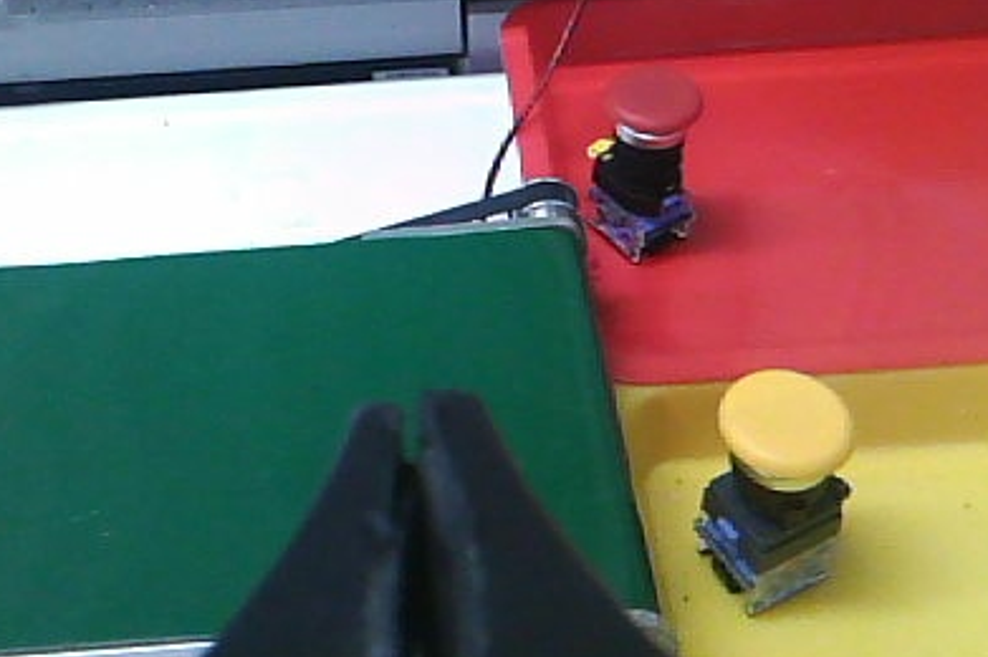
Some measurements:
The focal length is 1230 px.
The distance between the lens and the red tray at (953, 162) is 0.553 m.
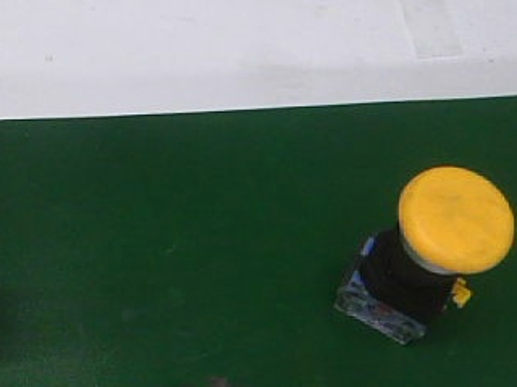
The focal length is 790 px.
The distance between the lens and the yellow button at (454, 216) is 0.253 m.
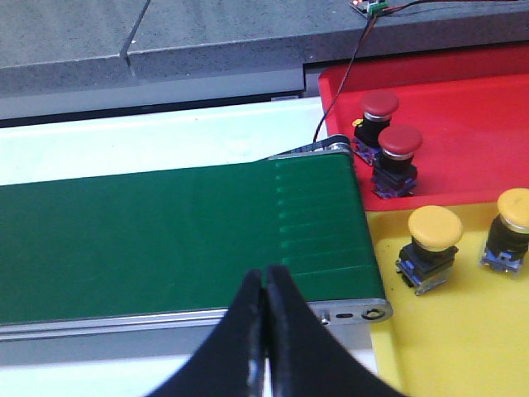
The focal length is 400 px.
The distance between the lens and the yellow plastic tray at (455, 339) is 0.312 m.
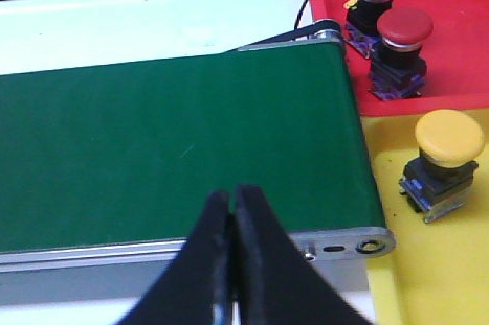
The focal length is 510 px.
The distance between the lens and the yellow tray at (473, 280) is 0.310 m.
